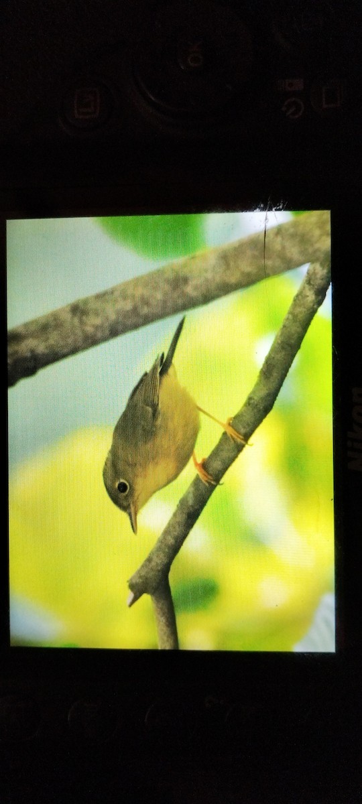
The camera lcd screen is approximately 63mm in width.
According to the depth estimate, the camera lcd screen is 150mm from the camera.
